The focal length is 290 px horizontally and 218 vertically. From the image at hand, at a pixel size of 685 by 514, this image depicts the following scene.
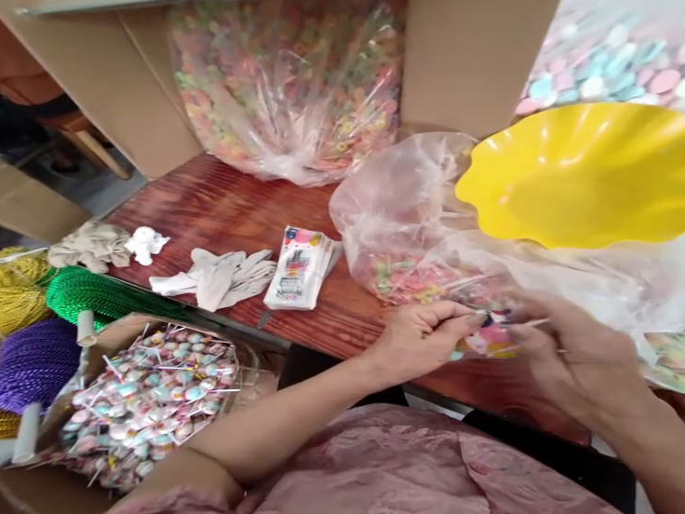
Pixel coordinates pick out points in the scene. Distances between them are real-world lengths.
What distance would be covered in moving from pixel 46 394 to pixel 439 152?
0.988 metres

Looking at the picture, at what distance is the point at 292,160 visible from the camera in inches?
20.42

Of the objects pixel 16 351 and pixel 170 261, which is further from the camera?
pixel 16 351

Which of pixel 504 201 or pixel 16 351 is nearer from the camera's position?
pixel 504 201

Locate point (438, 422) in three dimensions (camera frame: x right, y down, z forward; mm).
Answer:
(106, 242, 299)

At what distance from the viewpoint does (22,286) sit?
83.8 cm

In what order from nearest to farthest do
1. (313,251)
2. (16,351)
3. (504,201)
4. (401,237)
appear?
1. (401,237)
2. (313,251)
3. (504,201)
4. (16,351)

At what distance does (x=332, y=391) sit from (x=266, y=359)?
48.3 cm

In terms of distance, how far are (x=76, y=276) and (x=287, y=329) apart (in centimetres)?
77.7

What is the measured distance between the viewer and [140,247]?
470 mm

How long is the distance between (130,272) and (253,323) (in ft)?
0.871

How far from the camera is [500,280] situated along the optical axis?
37.7 centimetres

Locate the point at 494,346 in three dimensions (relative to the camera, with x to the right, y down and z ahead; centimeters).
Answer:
(12.8, 10.1, 24.1)

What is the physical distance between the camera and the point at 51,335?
2.397 feet

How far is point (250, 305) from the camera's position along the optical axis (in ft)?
1.333

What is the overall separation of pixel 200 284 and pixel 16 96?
1706 mm

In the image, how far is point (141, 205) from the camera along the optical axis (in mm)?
575

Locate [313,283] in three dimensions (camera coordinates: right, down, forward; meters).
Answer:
(-0.039, 0.048, 0.383)

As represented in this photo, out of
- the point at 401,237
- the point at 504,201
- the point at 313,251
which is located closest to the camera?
the point at 401,237

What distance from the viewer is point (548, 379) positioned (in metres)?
0.207

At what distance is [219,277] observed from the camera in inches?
15.17

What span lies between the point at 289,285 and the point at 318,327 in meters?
0.083
